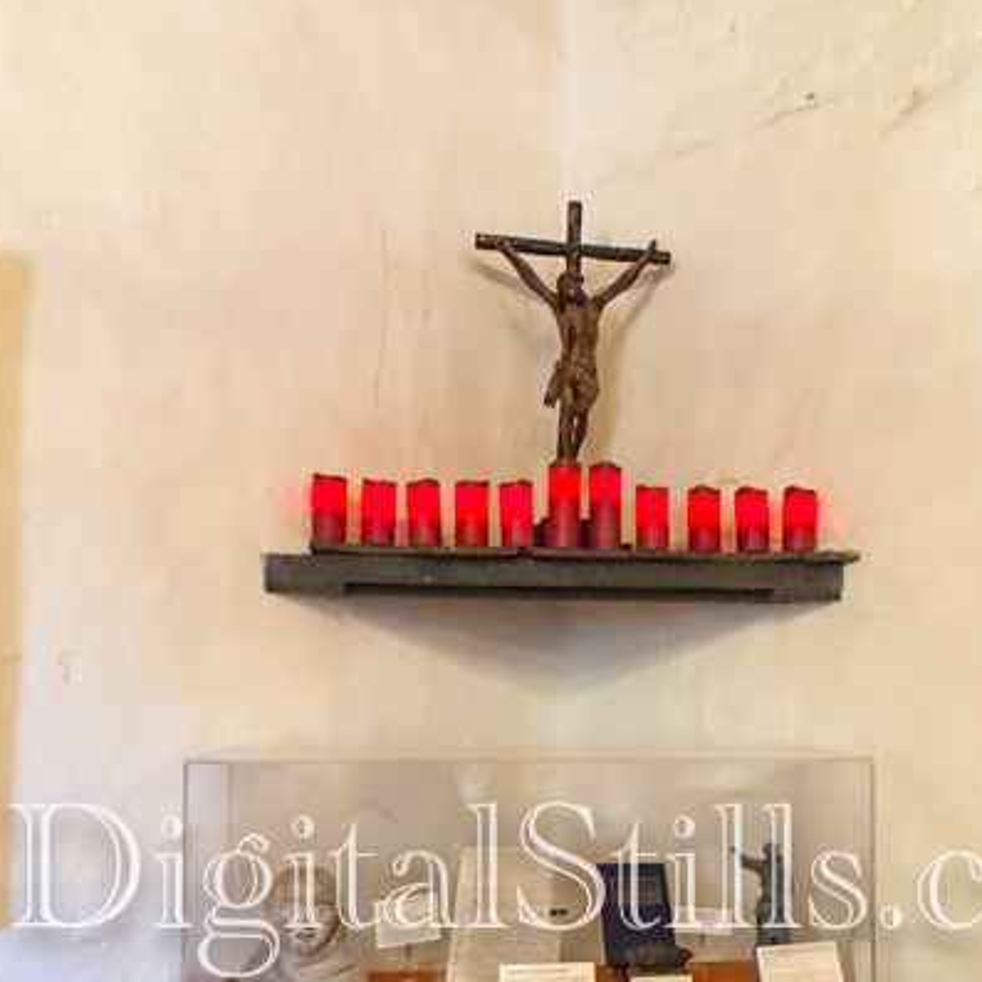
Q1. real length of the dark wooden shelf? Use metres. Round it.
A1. 1.1

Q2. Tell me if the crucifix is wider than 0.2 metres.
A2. yes

